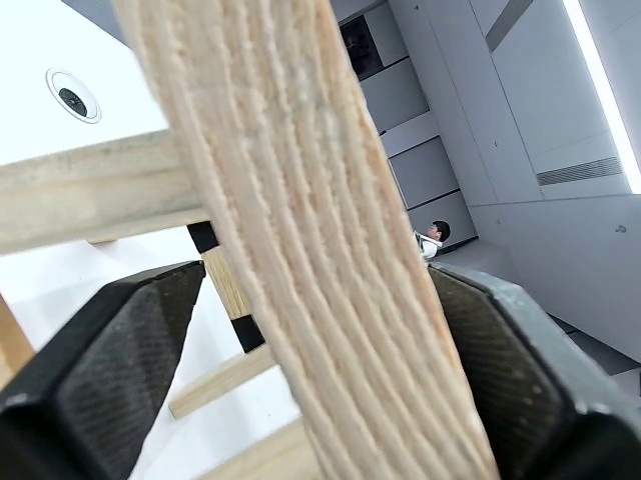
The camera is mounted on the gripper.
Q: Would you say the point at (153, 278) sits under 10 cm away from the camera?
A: Yep.
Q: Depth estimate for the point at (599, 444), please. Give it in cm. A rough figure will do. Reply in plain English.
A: The point at (599, 444) sits about 7 cm away.
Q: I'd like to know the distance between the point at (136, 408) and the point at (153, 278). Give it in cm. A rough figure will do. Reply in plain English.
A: Close to 3 cm.
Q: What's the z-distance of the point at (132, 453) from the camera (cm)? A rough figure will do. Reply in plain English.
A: It's 7 cm away.
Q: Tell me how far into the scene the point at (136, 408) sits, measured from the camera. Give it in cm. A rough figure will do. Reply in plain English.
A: Depth: 7 cm.
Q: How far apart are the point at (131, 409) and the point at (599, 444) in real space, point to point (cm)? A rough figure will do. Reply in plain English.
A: roughly 10 cm
